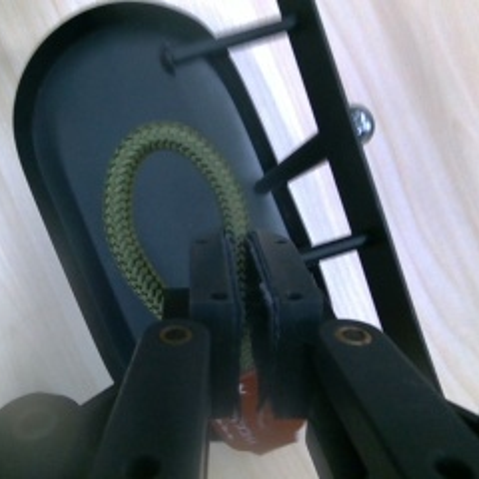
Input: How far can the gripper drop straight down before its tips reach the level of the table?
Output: 19.6cm
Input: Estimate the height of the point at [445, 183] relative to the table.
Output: 0.0cm
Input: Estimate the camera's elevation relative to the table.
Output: 30.8cm
